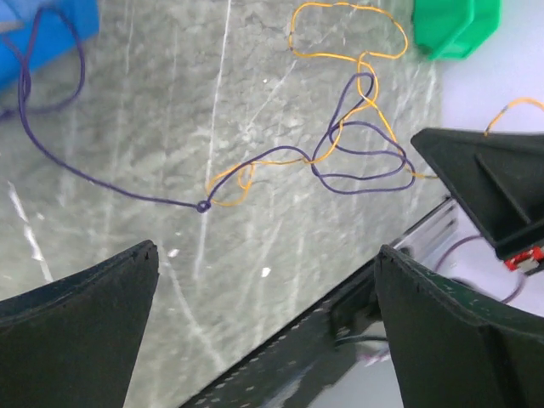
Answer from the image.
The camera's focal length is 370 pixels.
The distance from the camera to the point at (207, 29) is 29 cm.
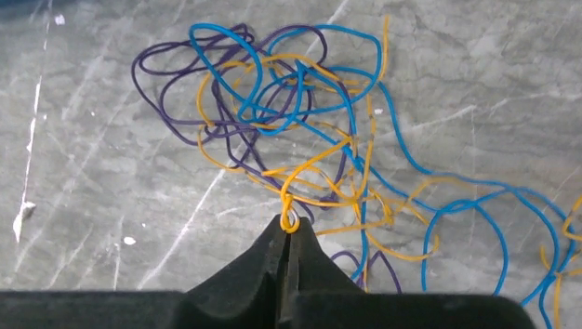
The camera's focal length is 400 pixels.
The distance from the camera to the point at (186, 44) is 23 cm.
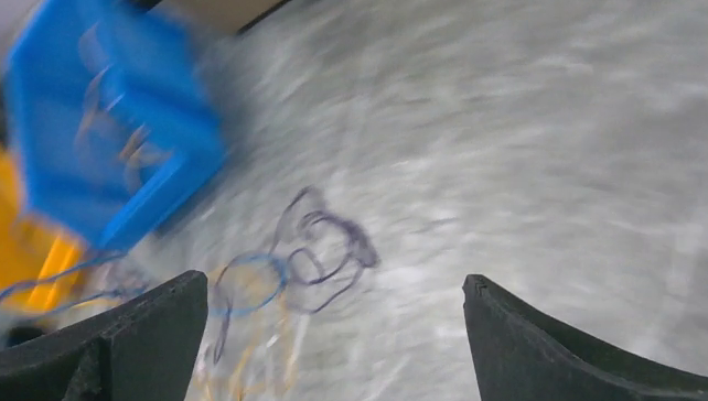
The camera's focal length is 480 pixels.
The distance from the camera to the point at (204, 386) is 41 cm.
